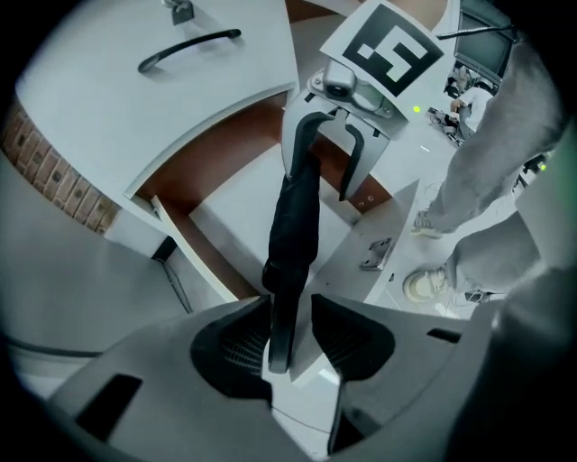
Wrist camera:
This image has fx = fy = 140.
* **which farther the umbrella at <294, 225> or the spot at pixel <253, 212>:** The spot at pixel <253, 212>
* **nearest pick (the spot at pixel <415, 237>, the spot at pixel <297, 110>):** The spot at pixel <297, 110>
* **d(the umbrella at <294, 225>, the spot at pixel <225, 116>):** 7.4 in
* **spatial distance the spot at pixel <415, 237> to the spot at pixel <405, 306>:** 12.7 in
* **shallower of the spot at pixel <402, 277> and the spot at pixel <208, 124>:** The spot at pixel <208, 124>
* **lens-to-spot at pixel <405, 306> distance:** 16.9 in
* **estimated depth of the spot at pixel <225, 116>:** 6.0 in
* **the spot at pixel <208, 124>–the spot at pixel <253, 212> distance:** 7.3 in
